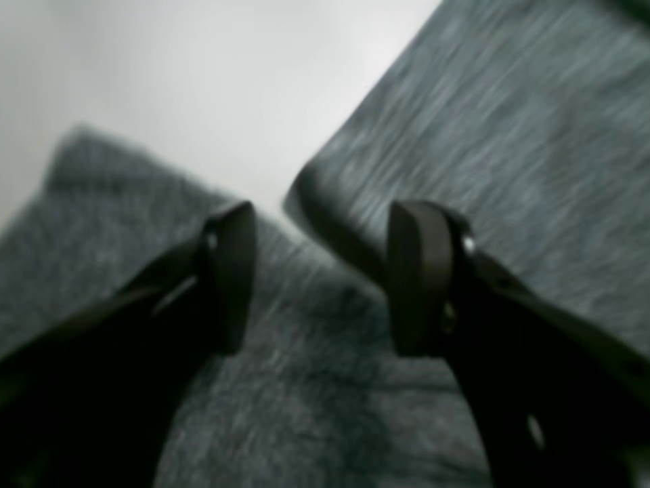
Can you tell how far the point at 623,213 is from the camera? Give it in cm. Return JSON.
=> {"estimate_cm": 15.4}
Could you work out the distance between the point at 623,213 and the point at 439,148? Give it in cm. Return JSON.
=> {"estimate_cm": 8.4}
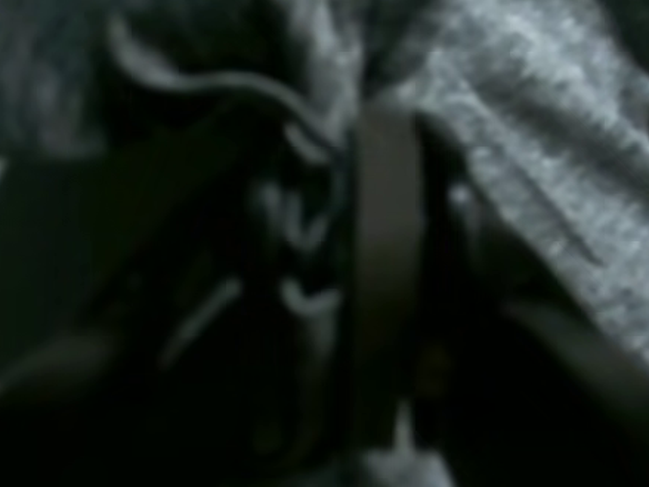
Can you tell how far the point at 163,0 is from the camera? Give it in cm. Return JSON.
=> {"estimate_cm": 10.8}
Could you work out the distance between the point at 535,119 and the point at 59,202? Give it in cm. Return JSON.
=> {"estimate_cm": 10.1}
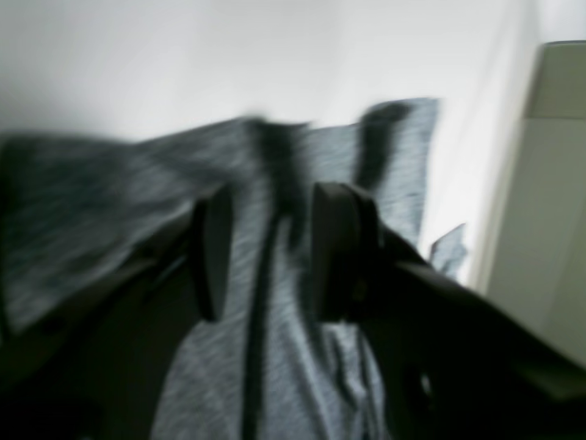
Can you tell how far the point at 275,206 is from the camera? Give it in cm. Return JSON.
=> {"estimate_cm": 20.8}
Could you work out the distance between the point at 77,50 and the point at 183,59? Give it in cm. Return JSON.
=> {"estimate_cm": 4.4}
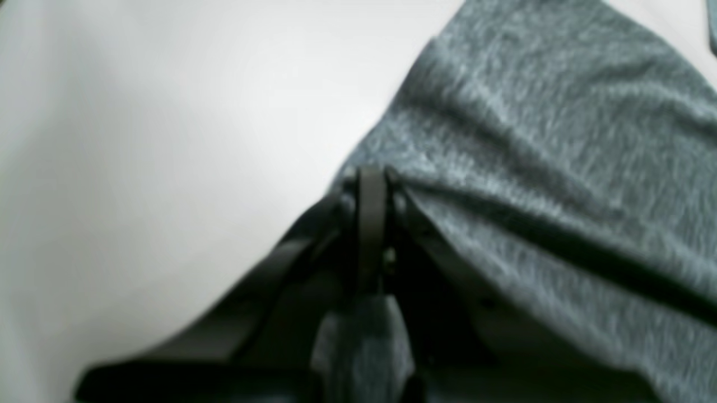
Can you tell how far the point at 246,55 is from the camera? Give it in cm. Return JSON.
=> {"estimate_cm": 13.9}
Could you work out the distance between the point at 459,206 and the point at 604,282? Give it in cm. Return JSON.
=> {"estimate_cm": 6.8}
